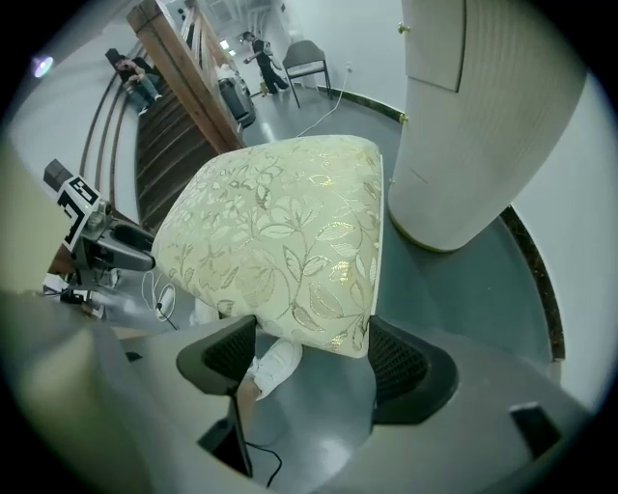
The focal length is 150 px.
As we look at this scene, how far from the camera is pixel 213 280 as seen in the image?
0.106 metres

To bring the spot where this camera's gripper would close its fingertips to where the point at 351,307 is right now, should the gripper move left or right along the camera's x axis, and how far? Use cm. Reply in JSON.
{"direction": "right", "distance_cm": 3.3}

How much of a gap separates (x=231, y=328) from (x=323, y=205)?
102 millimetres

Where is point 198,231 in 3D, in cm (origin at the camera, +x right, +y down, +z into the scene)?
(-11.8, -1.7, 13.4)

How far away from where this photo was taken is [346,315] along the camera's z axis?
0.083 m

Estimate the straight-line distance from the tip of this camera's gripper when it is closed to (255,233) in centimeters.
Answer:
7.2

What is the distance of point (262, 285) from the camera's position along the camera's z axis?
96 millimetres

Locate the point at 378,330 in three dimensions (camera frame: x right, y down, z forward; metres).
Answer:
(0.038, 0.046, 0.070)

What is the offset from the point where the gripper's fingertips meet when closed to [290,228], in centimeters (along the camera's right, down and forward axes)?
(-0.7, -6.7, 0.1)

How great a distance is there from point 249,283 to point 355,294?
72 millimetres

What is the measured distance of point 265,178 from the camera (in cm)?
13.6

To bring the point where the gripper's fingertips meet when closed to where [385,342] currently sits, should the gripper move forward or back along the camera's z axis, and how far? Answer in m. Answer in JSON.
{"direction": "back", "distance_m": 0.044}

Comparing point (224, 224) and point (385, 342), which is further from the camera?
point (224, 224)

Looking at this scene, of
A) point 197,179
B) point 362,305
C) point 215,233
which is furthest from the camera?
point 197,179

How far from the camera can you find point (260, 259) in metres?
0.102

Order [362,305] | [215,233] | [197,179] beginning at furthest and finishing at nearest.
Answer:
[197,179] → [215,233] → [362,305]

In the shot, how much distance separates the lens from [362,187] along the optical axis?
0.117 m

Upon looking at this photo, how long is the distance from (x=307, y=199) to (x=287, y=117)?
72.31 inches

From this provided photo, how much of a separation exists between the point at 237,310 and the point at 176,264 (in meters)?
0.102

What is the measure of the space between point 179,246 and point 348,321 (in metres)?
0.188

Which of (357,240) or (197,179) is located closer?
(357,240)

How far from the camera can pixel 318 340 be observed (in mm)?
81

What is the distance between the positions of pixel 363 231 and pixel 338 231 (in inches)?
0.73

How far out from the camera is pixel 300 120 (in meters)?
1.166

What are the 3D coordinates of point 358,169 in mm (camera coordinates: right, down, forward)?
(47, -74, 127)

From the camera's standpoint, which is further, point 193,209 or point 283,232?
point 193,209

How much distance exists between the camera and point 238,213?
0.408 ft
